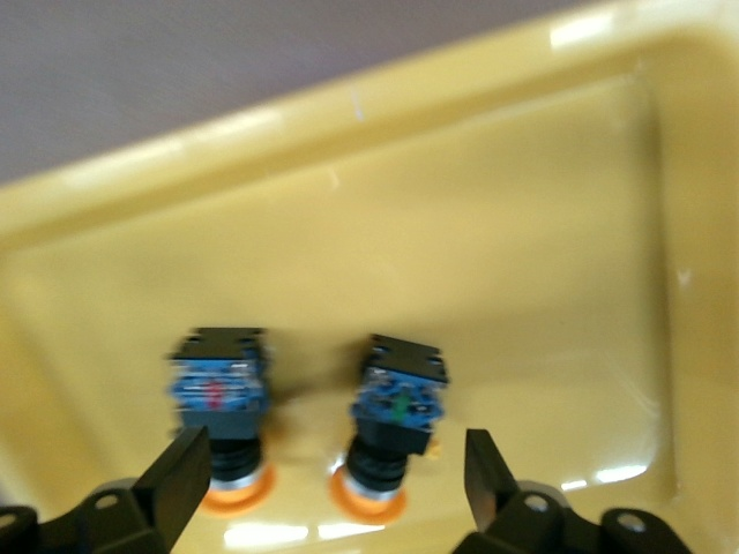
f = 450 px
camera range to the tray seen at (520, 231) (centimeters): 18.4
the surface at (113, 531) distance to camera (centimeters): 9.7
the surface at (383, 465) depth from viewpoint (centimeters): 19.3
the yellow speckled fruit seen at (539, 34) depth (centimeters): yellow speckled fruit not visible
